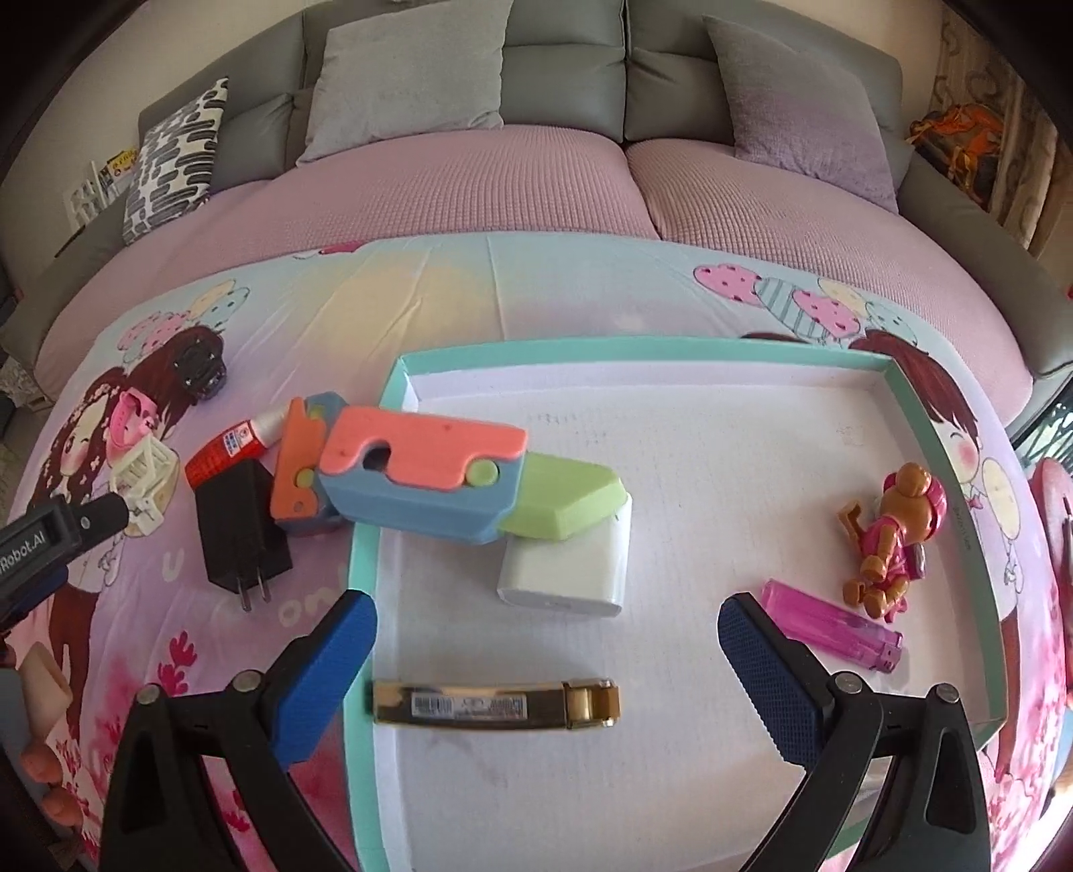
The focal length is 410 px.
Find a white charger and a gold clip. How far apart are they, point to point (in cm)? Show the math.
White charger: at (579, 576), depth ≈ 12.7 cm
Gold clip: at (575, 703), depth ≈ 11.3 cm
Difference across the image ≈ 3.8 cm
Depth difference = 12.7 - 11.3 = 1.4 cm
Straight-line distance = sqrt(difference across the image^2 + depth difference^2) = sqrt(3.8^2 + 1.4^2) = 4.0 cm
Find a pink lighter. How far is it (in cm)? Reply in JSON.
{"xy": [806, 619], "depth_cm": 13.1}
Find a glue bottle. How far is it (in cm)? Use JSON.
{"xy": [251, 437], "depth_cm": 17.7}
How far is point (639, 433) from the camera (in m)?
0.185
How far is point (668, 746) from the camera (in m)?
0.119
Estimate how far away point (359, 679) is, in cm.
11.4
